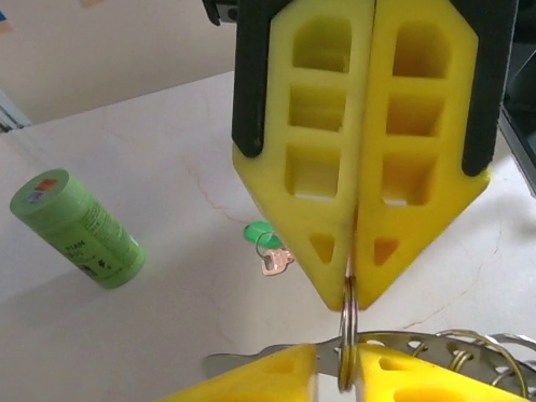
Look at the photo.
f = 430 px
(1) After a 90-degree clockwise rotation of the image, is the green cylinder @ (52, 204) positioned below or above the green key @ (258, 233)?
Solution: above
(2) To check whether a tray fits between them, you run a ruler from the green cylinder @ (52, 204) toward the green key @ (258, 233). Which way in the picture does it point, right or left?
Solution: right
